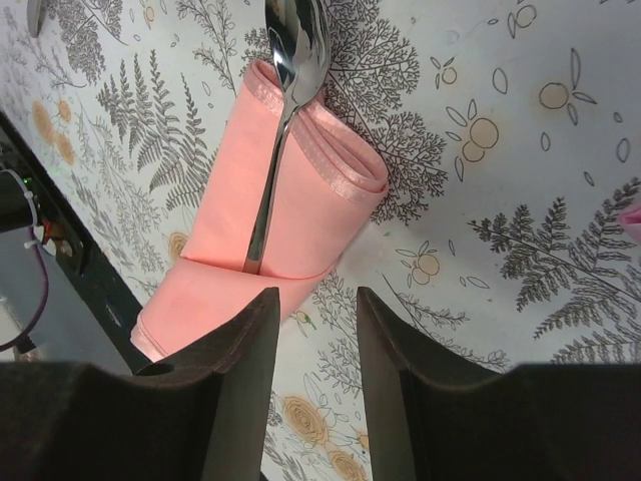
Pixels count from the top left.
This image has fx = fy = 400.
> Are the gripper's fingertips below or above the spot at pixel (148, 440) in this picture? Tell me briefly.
The gripper's fingertips appear above the spot at pixel (148, 440) in the picture.
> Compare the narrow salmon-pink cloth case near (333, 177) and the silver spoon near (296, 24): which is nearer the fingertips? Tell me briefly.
The narrow salmon-pink cloth case is nearer.
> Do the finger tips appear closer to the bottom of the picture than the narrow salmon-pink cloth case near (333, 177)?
Yes.
